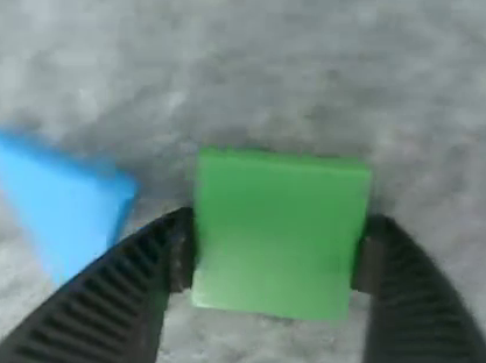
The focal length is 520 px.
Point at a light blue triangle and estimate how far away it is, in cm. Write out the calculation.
Location: (70, 204)
Opposite edges: (16, 210), (107, 161)
Apparent span = √((107 − 16)² + (210 − 161)²) = 103 px
Actual span ≈ 2.3 cm
Distance = focal length × actual span ÷ apparent span = 520 × 2.3 ÷ 103 = 11.6 cm
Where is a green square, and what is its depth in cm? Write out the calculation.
Location: (280, 218)
Opposite edges: (197, 228), (356, 241)
Apparent span = √((356 − 197)² + (241 − 228)²) = 160 px
Actual span ≈ 3.4 cm
Distance = focal length × actual span ÷ apparent span = 520 × 3.4 ÷ 160 = 11.1 cm
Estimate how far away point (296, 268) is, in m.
0.115
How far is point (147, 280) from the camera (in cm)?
9.8
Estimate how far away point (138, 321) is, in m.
0.090
